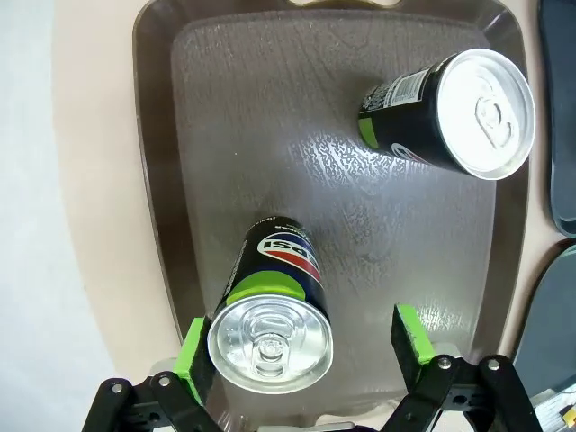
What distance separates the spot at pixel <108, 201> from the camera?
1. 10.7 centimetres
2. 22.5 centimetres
2
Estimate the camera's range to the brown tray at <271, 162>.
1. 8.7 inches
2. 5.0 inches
1
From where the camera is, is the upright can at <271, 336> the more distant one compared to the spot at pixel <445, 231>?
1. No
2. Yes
1
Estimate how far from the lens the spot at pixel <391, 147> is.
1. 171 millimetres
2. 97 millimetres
1
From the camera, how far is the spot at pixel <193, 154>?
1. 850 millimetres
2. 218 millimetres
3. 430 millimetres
2
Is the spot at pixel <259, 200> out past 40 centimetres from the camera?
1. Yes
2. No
2
